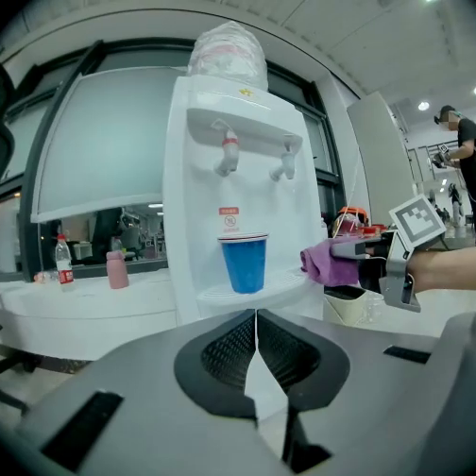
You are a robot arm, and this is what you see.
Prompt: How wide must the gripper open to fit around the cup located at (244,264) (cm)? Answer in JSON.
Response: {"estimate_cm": 5.3}

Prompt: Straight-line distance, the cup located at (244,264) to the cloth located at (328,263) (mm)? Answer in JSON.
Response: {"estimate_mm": 176}

